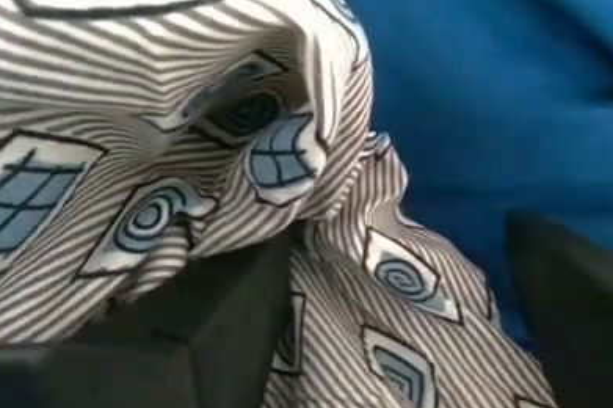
Input: Determine whether the blue cloth at pixel x=569, y=109 is within 2 cm of the end-effector fingertips. Return a boolean.
Output: False
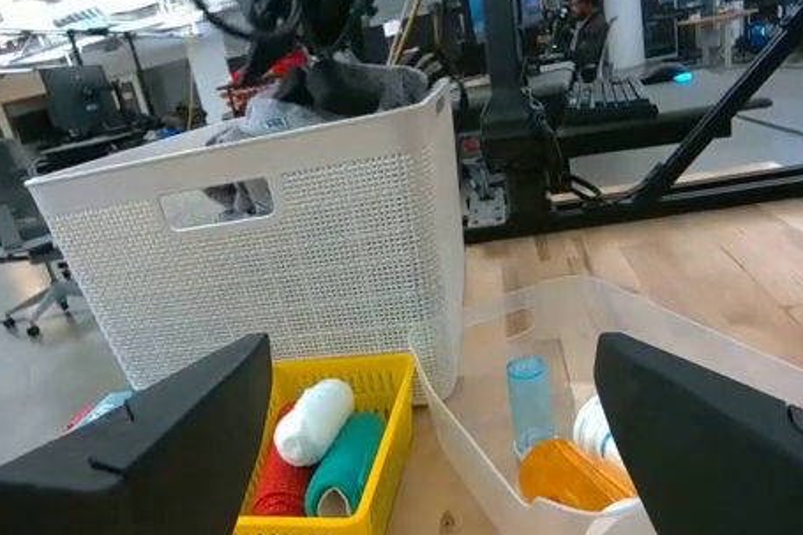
Input: Determine whether the orange pack at pixel x=562, y=472 is within 50 cm of the end-effector fingertips. Return a boolean.
Output: True
